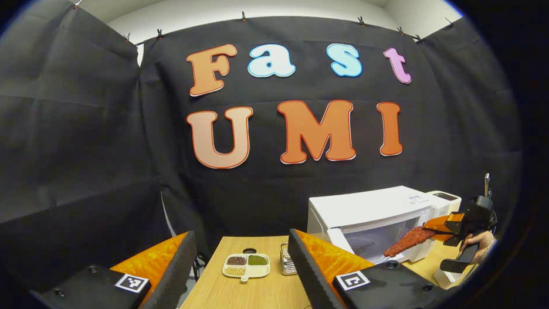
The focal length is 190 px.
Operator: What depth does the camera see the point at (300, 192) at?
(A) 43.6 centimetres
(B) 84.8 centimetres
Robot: (B)
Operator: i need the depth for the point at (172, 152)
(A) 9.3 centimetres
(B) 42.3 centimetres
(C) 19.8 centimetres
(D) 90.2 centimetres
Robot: (D)
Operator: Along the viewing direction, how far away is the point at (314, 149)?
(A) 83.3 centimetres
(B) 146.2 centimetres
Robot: (A)
